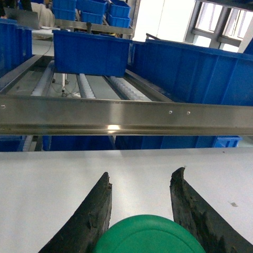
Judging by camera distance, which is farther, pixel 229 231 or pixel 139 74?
pixel 139 74

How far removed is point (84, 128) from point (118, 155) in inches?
5.78

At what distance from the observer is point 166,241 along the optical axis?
0.227 ft

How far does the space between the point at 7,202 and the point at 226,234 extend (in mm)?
472

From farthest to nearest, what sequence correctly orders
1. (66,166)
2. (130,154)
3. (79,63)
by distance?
(79,63), (130,154), (66,166)

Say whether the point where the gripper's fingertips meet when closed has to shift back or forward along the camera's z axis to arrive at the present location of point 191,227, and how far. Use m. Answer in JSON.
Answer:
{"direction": "back", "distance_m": 0.028}

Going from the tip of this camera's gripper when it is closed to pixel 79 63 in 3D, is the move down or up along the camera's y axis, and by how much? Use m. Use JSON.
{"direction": "up", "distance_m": 0.311}

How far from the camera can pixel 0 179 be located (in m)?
0.469

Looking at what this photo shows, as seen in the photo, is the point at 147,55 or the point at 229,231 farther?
the point at 147,55

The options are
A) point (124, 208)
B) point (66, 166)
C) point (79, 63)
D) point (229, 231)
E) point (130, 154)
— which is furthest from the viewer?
point (79, 63)

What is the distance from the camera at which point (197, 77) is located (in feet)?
1.972

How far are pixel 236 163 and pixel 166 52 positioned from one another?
1.514ft

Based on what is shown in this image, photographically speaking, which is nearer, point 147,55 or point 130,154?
point 130,154

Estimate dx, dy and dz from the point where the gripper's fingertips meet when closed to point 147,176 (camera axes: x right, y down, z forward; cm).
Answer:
(4.9, 11.1, 46.4)

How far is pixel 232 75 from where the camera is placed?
60.6 centimetres

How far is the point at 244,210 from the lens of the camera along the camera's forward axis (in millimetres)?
522

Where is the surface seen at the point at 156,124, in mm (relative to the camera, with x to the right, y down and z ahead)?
(82, -6, 582)

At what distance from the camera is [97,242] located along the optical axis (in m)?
0.072

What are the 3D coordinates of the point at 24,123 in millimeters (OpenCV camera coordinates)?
(-237, -8, 481)

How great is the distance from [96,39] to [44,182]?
0.669m

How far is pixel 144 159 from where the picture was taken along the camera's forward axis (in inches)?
24.71

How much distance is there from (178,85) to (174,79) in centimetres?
4.2

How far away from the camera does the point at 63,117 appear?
50.1cm

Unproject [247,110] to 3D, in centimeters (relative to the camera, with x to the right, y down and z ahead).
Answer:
(36.6, -4.9, 64.3)

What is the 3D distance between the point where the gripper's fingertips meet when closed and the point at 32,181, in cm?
45.4

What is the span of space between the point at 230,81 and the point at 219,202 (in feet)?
1.120

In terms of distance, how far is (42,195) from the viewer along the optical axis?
45.4cm
